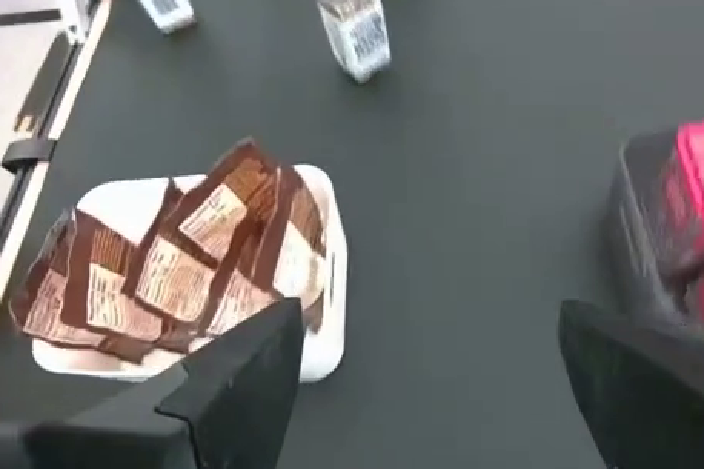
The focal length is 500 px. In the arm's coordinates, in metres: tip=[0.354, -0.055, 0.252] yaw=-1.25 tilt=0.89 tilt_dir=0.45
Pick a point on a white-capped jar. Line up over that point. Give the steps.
White-capped jar: at (349, 5)
Spot straight below the gripper: (460, 452)
Error right in the image ≈ -0.065 m
Error up in the image ≈ 0.328 m
Image right, in the arm's axes = (cos(yaw), sin(yaw)) = (cos(-1.25), sin(-1.25)) = (0.315, -0.949)
Image up, in the arm's axes = (-sin(yaw), cos(yaw)) = (0.949, 0.315)
Move = error right · image right + error up · image up = -0.065 · (0.315, -0.949) + 0.328 · (0.949, 0.315) = (0.291, 0.165) m
Goal = tip + move = (0.354, -0.055) + (0.291, 0.165) = (0.645, 0.110) m
Distance to move = √(0.291² + 0.165²) = 0.335 m
Lined up before moving (within 0.02 m)? 0.335 ≥ 0.02, so no
